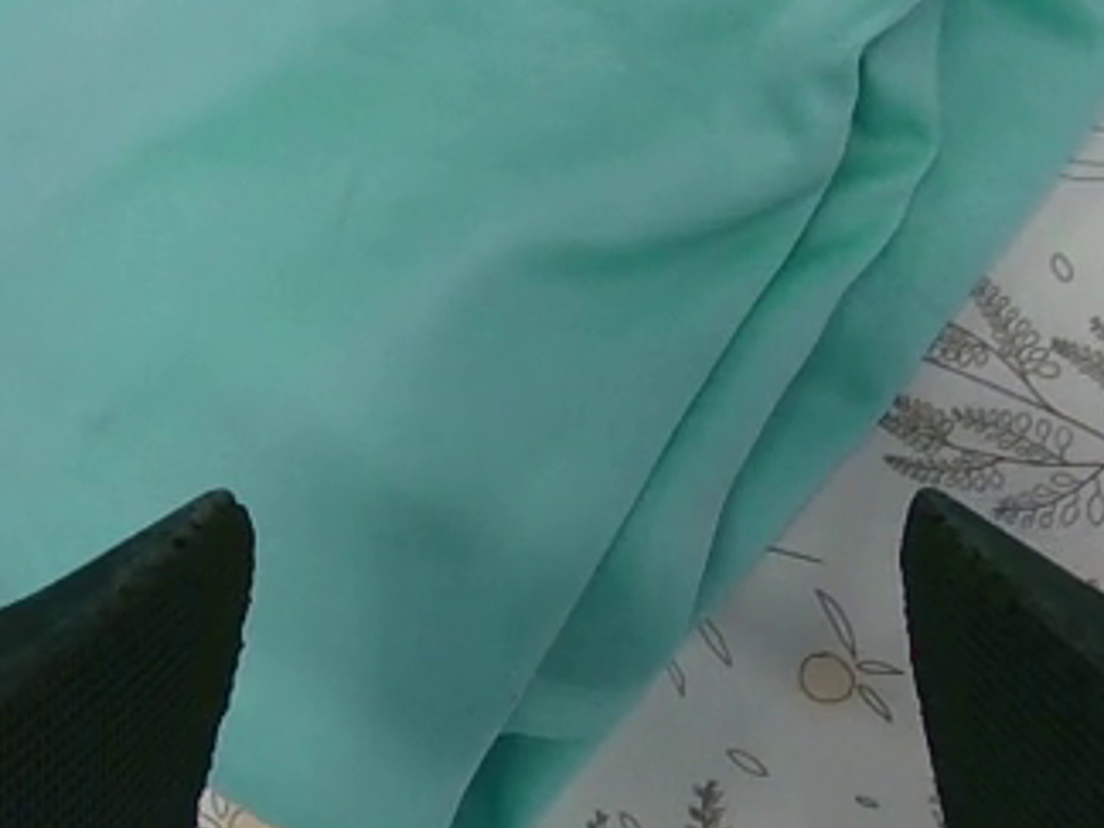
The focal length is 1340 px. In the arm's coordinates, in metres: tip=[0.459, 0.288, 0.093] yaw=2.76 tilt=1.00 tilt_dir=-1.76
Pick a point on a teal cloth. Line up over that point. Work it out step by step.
Teal cloth: at (366, 63)
Where the gripper would land: (687, 510)
Offset right in the image ≈ -0.045 m
Offset up in the image ≈ 0.068 m
Image right, in the arm's axes = (cos(yaw), sin(yaw)) = (cos(2.76), sin(2.76)) = (-0.928, 0.372)
Image up, in the arm's axes = (-sin(yaw), cos(yaw)) = (-0.372, -0.928)
Move = offset right × image right + offset up × image up = -0.045 × (-0.928, 0.372) + 0.068 × (-0.372, -0.928) = (0.016, -0.080) m
New position = tip + move = (0.459, 0.288) + (0.016, -0.080) = (0.475, 0.208) m
Length of the move = √(0.016² + (-0.080)²) = 0.082 m
Lined up before moving (within 0.02 m)? 0.082 ≥ 0.02, so no
